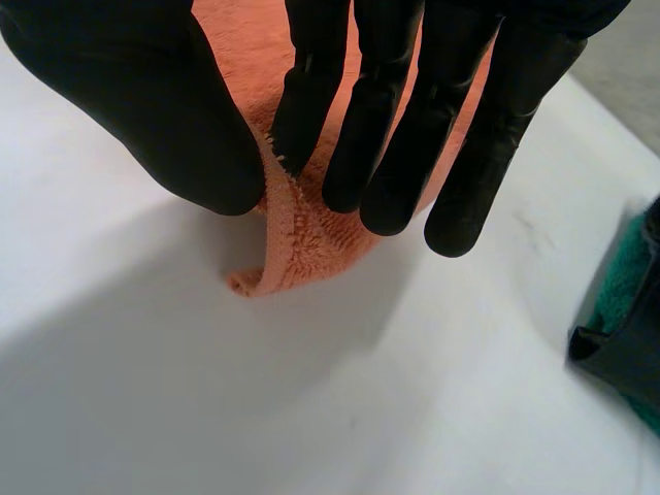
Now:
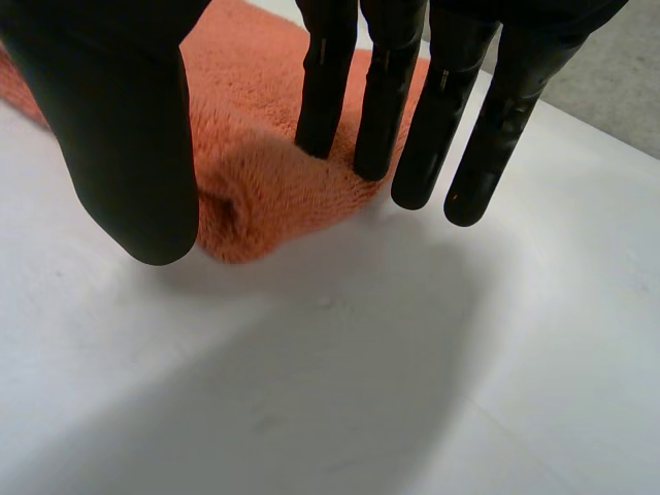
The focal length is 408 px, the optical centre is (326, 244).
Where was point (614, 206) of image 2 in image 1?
hidden
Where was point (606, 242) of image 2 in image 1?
hidden
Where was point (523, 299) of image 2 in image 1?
hidden
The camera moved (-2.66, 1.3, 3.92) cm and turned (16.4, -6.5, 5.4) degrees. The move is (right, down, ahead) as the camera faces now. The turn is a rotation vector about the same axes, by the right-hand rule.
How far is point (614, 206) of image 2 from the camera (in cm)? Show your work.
Same point in image 1: hidden, so can't triangulate
Estimated depth ≈ 28.7 cm
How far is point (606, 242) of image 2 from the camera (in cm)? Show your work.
Same point in image 1: hidden, so can't triangulate
Estimated depth ≈ 23.3 cm
